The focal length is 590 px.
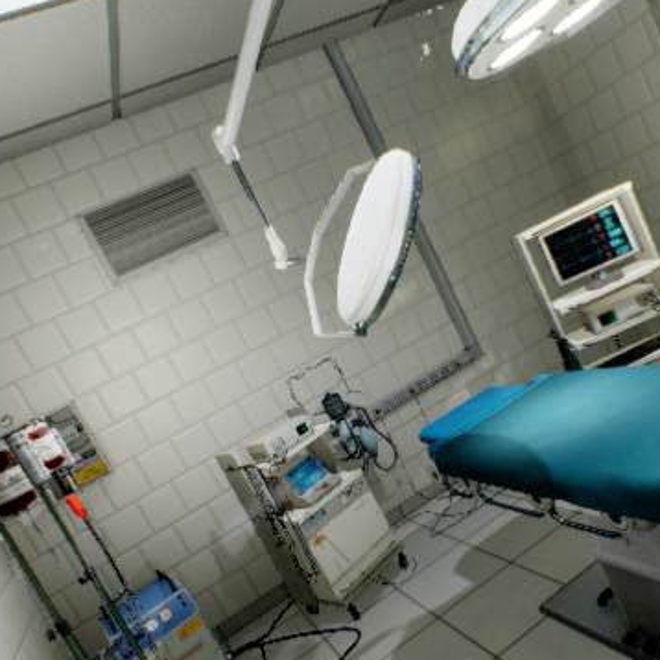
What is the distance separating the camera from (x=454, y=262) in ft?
15.2

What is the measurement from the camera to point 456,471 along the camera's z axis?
2371 millimetres

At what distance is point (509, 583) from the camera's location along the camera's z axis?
2857mm

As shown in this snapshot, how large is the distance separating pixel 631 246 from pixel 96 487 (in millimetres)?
3367

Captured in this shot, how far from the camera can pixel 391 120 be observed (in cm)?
461

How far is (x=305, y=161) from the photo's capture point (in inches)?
171

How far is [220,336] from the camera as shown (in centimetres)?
399

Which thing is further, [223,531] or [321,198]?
[321,198]

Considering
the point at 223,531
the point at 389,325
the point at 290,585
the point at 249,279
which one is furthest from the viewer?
the point at 389,325

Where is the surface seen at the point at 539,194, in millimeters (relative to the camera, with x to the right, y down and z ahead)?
(1718, -1078, 4980)

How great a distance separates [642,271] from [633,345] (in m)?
0.54

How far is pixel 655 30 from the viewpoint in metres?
3.87

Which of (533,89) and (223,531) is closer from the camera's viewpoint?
(223,531)

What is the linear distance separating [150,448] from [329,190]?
2.19 m

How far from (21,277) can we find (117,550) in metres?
1.78

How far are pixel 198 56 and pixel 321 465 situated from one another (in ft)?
8.30

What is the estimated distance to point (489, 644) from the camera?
98.1 inches

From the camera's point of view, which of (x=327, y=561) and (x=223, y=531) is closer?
(x=327, y=561)

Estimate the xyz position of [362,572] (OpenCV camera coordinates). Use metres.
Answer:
(0.19, 1.39, 3.23)

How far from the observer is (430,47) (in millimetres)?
4791

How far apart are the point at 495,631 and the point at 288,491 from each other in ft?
4.42

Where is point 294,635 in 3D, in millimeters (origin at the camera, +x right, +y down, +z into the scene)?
(-212, 1823, 3329)

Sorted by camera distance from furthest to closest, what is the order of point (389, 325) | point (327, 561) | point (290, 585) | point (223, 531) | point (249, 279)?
point (389, 325)
point (249, 279)
point (223, 531)
point (290, 585)
point (327, 561)
